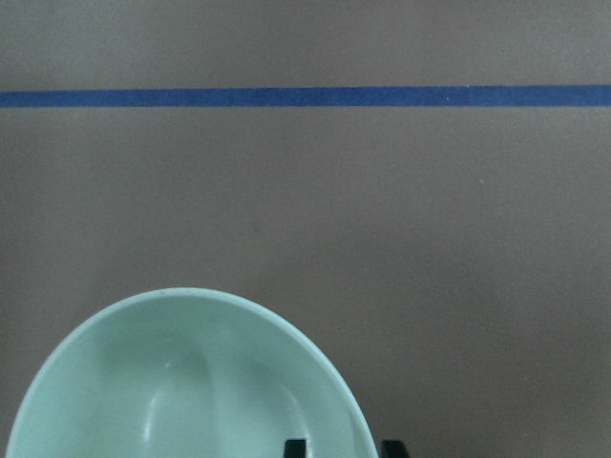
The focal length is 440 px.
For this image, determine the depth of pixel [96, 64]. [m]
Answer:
0.25
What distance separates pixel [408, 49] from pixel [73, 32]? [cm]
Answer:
19
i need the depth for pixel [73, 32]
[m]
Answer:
0.25
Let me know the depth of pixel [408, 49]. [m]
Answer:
0.21
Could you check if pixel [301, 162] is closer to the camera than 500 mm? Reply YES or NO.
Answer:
YES
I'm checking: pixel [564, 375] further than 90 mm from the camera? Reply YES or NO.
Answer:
YES
